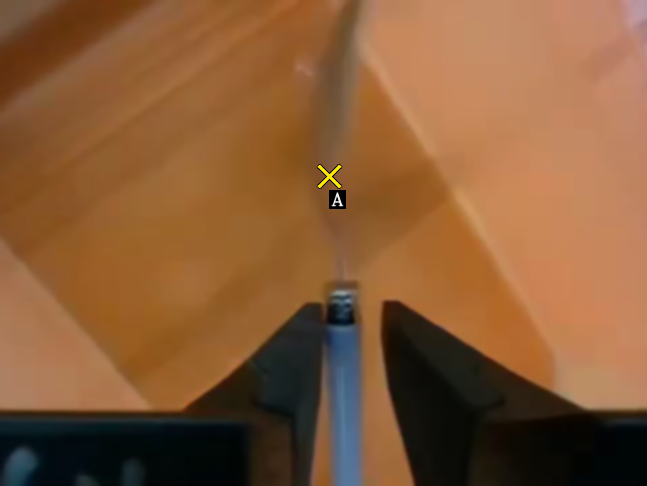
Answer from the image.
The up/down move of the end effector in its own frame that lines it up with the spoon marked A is 3.2 centimetres up.
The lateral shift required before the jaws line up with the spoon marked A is 0.7 centimetres left.
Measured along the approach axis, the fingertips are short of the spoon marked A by 2.7 centimetres.
